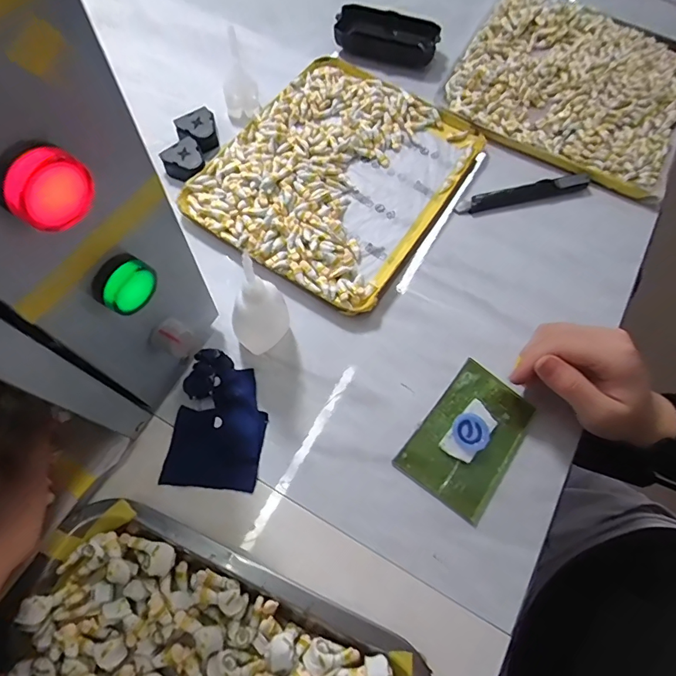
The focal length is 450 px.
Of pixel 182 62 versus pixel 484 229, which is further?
pixel 182 62

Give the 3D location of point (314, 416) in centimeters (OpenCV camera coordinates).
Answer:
(-1.8, 6.0, 33.9)

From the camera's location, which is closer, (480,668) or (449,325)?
(480,668)

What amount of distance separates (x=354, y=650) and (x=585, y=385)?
22.5 centimetres

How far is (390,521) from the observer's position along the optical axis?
1.041 ft

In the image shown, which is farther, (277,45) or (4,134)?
(277,45)

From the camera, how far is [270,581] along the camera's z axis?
28.3cm

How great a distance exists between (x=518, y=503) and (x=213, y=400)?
23.7cm

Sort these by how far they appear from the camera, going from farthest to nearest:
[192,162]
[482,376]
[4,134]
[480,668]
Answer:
[192,162], [482,376], [480,668], [4,134]

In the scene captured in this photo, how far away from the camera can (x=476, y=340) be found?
36.9 centimetres

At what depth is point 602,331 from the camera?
30.9 cm

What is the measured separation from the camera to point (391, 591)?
0.983 feet

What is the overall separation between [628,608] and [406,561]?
243 mm

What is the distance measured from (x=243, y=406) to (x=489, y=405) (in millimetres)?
189

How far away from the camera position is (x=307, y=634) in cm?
28.4

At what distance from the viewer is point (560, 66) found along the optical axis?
0.472 metres

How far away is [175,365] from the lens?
0.328 meters

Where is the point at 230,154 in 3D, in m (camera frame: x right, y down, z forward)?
(-0.098, -0.167, 0.408)

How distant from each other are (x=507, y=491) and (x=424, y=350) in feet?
0.398

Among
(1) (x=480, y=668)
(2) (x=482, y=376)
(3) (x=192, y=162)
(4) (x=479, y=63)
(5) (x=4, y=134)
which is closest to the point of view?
(5) (x=4, y=134)

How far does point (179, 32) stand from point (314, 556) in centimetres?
55.2

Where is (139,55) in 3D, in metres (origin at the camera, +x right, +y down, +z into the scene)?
(-0.213, -0.303, 0.479)

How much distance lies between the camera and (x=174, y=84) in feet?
1.522
